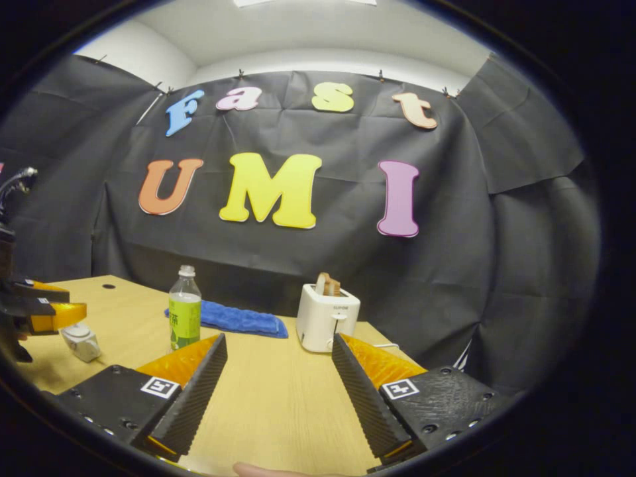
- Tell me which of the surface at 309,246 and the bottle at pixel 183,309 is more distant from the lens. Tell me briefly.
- The farther one is the surface at 309,246.
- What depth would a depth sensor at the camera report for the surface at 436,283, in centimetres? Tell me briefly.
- It's 66 cm away.
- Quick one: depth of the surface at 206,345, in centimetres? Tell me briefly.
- Maybe 11 cm.
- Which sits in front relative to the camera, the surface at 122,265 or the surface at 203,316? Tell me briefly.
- Going with the surface at 203,316.
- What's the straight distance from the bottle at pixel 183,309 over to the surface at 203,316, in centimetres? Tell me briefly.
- ~25 cm
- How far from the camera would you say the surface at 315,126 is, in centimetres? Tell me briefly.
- Maybe 80 cm.
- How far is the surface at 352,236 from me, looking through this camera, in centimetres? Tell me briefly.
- 71 cm, roughly.
